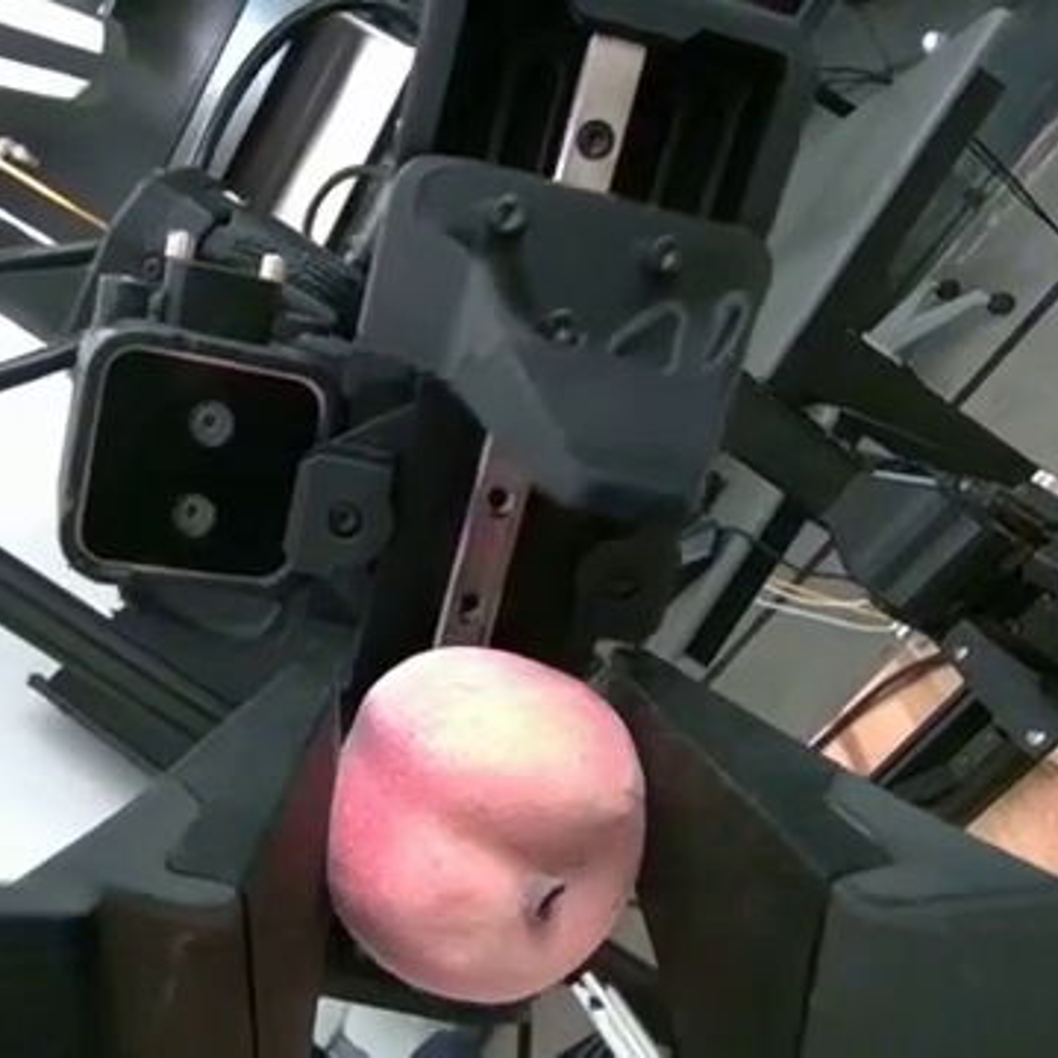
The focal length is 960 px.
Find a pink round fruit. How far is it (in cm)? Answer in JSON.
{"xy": [486, 809], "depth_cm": 8.7}
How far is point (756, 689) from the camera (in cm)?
259.1
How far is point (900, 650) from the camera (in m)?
0.721
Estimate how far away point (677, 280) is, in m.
0.142
